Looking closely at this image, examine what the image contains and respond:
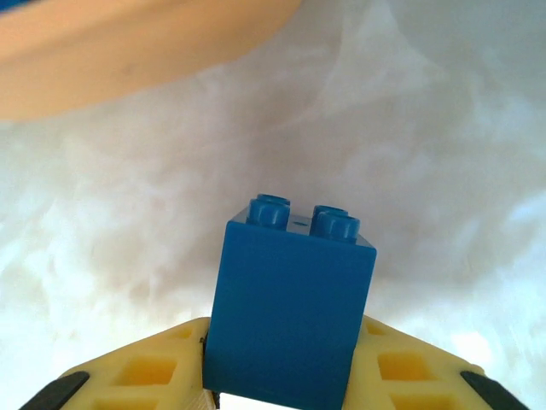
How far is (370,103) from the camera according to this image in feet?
0.350

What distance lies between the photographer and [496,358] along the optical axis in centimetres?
11.0

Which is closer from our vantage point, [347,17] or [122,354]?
[122,354]

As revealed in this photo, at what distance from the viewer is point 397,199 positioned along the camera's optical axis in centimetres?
10.9

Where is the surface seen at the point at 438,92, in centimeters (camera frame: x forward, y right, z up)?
(10.4, 5.2, 3.6)

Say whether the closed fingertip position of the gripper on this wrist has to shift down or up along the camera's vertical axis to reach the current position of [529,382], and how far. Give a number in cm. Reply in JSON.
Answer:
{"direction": "down", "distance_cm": 2.2}

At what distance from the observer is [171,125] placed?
0.116 metres

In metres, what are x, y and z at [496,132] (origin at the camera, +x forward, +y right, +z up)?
(0.103, 0.069, 0.023)

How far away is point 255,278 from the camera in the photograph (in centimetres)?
7.0

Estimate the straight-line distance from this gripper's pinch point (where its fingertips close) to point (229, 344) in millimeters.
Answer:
25

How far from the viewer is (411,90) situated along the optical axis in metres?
0.105

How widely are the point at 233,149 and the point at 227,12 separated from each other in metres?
0.042

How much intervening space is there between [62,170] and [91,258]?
3.4 cm

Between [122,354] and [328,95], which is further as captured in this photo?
[328,95]

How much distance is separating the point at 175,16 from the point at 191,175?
0.167 ft

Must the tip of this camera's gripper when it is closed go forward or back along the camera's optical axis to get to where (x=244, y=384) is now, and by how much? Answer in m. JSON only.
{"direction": "back", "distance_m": 0.022}

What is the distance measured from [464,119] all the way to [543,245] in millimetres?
47

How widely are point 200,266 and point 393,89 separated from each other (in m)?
0.088

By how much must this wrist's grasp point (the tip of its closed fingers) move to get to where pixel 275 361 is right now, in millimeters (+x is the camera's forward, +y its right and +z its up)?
(-22, 0, 3)

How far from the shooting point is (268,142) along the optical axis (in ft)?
0.367

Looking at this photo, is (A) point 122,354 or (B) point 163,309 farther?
(B) point 163,309

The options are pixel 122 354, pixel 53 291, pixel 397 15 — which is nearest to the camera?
pixel 122 354

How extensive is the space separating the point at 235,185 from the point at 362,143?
44 mm

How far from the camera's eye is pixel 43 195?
12.4 cm

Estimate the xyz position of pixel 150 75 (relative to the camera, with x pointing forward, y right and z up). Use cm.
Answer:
(11.3, -4.1, 4.5)

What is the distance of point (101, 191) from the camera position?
12.1cm

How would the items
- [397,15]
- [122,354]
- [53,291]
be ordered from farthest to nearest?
[53,291] > [397,15] > [122,354]
